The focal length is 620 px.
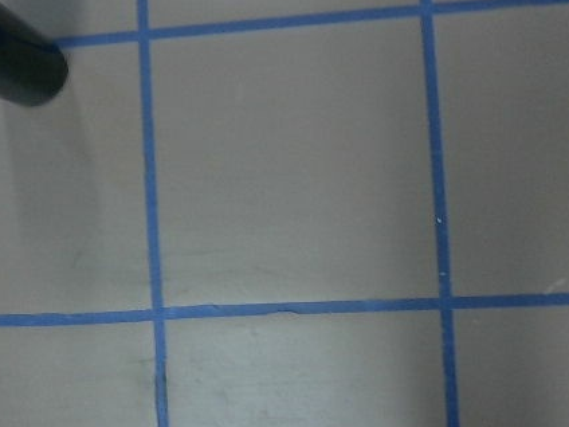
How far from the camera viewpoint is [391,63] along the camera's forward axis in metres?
0.519

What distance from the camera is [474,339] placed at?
1.651 ft

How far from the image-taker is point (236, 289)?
525 mm

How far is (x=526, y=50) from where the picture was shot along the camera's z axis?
1.669 feet

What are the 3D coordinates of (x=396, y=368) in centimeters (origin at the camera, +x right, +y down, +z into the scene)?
(9.2, 12.7, 50.9)

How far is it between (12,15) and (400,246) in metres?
0.353

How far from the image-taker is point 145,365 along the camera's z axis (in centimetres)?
53.0

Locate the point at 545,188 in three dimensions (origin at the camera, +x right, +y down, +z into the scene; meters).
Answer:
(0.209, -0.020, 0.503)

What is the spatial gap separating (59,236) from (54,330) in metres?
0.083

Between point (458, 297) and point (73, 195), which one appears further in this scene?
point (73, 195)

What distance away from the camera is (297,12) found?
52.9cm

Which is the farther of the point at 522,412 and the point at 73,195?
the point at 73,195

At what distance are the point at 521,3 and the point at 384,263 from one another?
0.239 m

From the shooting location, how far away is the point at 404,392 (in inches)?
19.96

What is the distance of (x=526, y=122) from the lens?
0.506m

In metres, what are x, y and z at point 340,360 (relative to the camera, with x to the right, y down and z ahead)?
(0.046, 0.122, 0.513)

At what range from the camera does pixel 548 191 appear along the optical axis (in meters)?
0.502

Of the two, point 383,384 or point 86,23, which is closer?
point 383,384

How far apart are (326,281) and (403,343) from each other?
8.0 centimetres

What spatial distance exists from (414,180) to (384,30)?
12.8 centimetres

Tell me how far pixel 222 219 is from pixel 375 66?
0.181 metres
